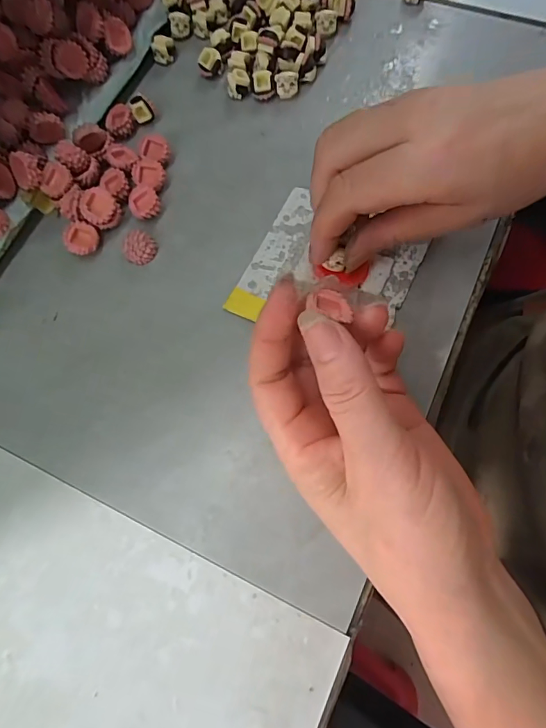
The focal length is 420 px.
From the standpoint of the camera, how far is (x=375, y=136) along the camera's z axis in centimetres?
18.4

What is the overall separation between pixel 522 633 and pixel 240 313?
19.3 centimetres

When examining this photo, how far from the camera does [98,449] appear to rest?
22.2 cm

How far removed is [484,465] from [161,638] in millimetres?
216

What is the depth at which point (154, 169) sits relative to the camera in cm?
26.5

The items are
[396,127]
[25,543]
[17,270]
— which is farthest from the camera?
[17,270]

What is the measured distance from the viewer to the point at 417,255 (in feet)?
0.787

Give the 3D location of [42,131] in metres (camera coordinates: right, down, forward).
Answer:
(-0.142, -0.143, 0.258)

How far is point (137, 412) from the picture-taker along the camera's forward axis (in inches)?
8.89

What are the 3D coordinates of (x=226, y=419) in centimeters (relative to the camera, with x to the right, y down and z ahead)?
(-2.5, 2.9, 22.3)

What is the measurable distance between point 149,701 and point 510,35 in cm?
45.3

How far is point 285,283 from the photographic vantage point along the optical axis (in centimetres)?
16.9

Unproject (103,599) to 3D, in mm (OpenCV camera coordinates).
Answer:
(-81, 112, 199)

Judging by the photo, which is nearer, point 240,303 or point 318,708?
point 318,708

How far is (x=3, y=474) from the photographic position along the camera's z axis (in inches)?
8.69

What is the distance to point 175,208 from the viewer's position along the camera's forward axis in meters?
0.267

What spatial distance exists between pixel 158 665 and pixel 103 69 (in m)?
0.349

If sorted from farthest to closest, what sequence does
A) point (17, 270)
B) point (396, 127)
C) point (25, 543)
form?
point (17, 270)
point (25, 543)
point (396, 127)

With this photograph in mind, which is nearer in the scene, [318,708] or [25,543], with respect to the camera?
[318,708]

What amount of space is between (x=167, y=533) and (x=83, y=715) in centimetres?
8.2

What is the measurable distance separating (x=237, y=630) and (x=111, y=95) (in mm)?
330

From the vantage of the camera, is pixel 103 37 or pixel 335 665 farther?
pixel 103 37

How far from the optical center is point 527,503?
22.9 cm
